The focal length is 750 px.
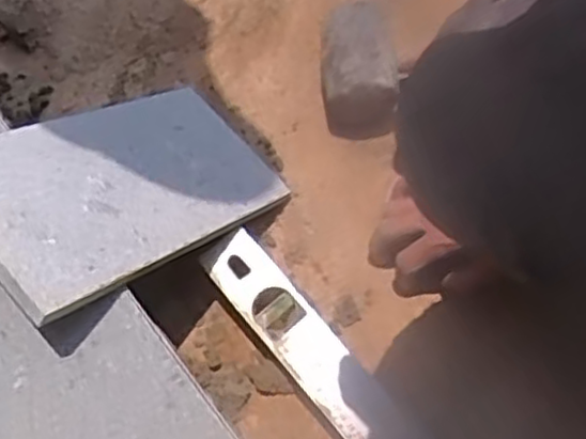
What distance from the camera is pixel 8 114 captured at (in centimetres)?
74.7

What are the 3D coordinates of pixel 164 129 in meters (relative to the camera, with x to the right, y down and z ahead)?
(-0.116, -0.081, 0.667)

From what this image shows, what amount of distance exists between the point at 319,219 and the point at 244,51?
0.198 metres

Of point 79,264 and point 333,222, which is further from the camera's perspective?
point 333,222

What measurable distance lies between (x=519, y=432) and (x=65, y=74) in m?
0.545

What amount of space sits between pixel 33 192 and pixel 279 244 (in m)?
0.246

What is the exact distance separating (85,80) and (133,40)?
67 mm

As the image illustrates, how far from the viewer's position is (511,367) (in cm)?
66.3

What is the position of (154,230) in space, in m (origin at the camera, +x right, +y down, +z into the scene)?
(-0.107, 0.008, 0.572)

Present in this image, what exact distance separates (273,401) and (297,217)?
173mm

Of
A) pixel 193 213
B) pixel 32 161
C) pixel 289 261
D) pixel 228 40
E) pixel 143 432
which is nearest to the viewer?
pixel 143 432

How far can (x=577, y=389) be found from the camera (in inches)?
25.81

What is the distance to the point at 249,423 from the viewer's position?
0.636 metres

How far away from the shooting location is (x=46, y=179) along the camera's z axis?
1.803ft

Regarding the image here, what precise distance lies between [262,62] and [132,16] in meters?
0.151

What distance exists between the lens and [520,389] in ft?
2.147

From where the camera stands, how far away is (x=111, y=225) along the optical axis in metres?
0.552

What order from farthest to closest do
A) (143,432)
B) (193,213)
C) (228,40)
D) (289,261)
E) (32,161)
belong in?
(228,40), (289,261), (193,213), (32,161), (143,432)

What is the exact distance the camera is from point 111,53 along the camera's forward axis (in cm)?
76.8

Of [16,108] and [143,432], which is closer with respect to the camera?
[143,432]

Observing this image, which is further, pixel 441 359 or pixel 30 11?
pixel 30 11

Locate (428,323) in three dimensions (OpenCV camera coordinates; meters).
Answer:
(0.119, 0.092, 0.674)

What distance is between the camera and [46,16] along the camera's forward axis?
0.782 m
